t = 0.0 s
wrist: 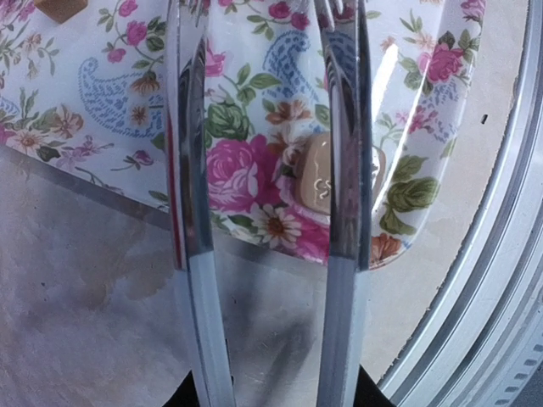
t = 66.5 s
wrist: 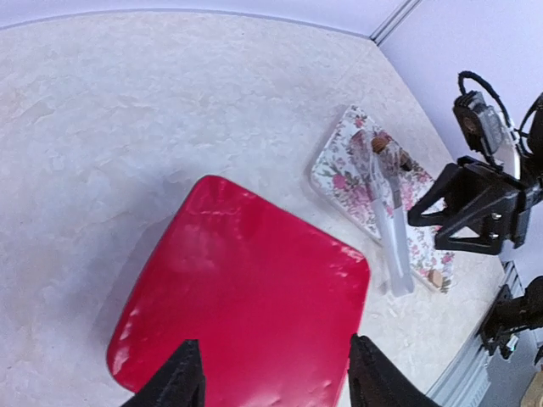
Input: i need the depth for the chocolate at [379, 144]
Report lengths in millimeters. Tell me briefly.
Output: Estimated at 472 millimetres.
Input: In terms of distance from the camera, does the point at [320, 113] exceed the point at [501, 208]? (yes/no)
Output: Yes.
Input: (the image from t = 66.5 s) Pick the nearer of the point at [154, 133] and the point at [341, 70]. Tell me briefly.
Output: The nearer one is the point at [154, 133].
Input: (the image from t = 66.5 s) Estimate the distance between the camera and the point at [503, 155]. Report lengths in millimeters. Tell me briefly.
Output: 218 millimetres.
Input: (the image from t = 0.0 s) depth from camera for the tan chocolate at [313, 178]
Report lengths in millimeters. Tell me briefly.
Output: The depth is 86 millimetres.
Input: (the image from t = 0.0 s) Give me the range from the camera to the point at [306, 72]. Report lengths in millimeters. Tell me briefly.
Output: I'd estimate 90 millimetres.
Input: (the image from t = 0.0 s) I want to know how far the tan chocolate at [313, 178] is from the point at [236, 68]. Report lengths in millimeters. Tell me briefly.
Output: About 43 millimetres.
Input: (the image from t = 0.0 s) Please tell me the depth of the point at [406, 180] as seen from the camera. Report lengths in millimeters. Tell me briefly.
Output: Somewhere near 92 millimetres.
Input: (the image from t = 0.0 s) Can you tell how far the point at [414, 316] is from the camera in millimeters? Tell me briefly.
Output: Looks like 111 millimetres.
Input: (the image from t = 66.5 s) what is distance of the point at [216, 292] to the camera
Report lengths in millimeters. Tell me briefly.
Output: About 207 millimetres from the camera.
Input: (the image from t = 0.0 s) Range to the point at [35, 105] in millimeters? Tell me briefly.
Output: Close to 85 millimetres.
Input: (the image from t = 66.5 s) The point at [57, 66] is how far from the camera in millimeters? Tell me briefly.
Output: Around 284 millimetres.
